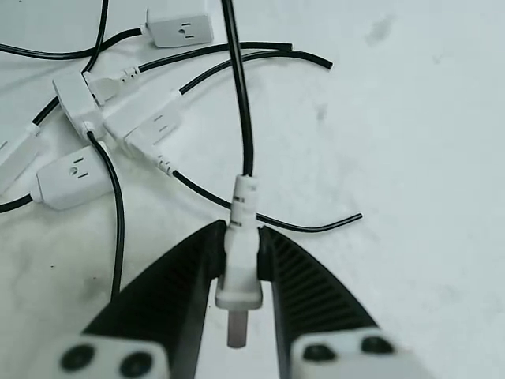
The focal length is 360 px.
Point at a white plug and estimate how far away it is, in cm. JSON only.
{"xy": [176, 23], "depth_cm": 27.7}
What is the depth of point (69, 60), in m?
0.303
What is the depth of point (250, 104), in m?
0.268
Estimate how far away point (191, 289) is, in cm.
9.8
